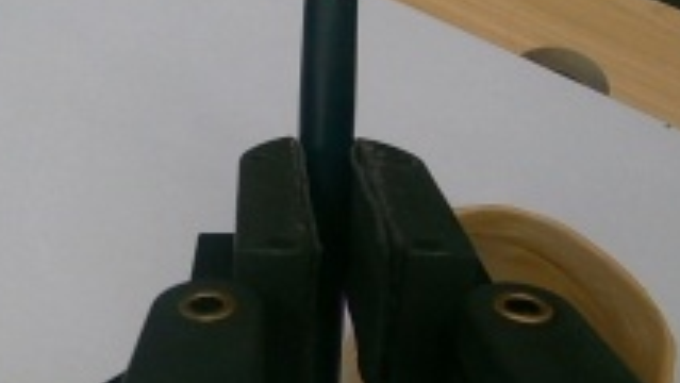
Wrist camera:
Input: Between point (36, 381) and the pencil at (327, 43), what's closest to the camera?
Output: The pencil at (327, 43).
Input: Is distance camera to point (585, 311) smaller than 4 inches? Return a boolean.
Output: False
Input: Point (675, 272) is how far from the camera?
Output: Approximately 11.5 inches.
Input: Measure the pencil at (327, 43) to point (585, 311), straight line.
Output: Approximately 6.4 inches.
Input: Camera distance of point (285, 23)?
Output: Approximately 14.0 inches.
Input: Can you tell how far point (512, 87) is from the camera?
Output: Approximately 13.3 inches.
